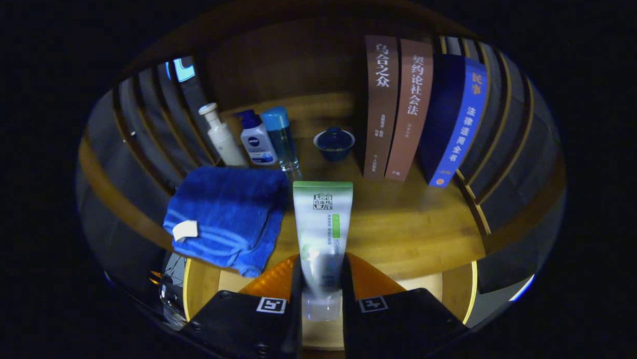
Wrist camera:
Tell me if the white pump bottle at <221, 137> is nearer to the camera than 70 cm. Yes
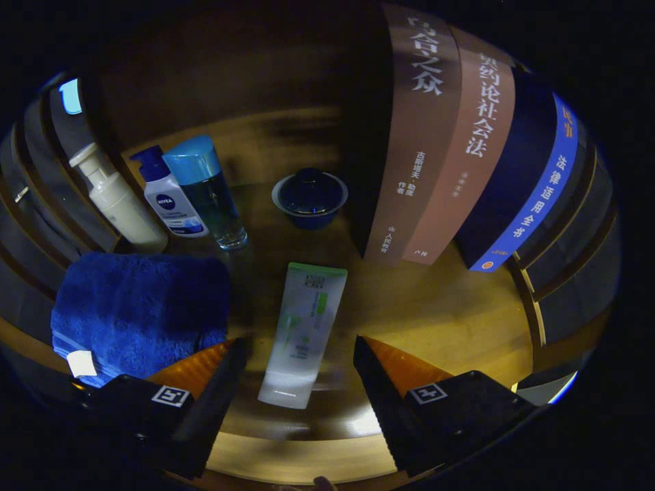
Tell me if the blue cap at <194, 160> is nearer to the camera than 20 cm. Yes
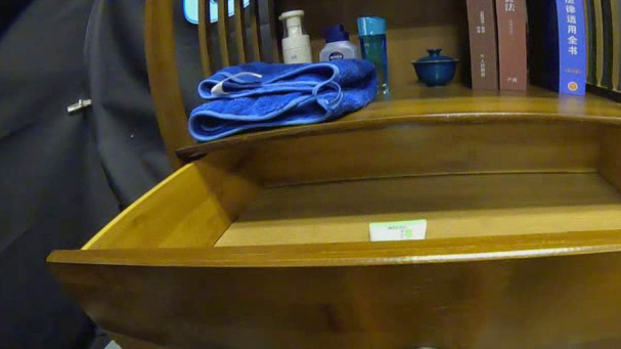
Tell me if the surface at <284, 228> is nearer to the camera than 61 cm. Yes
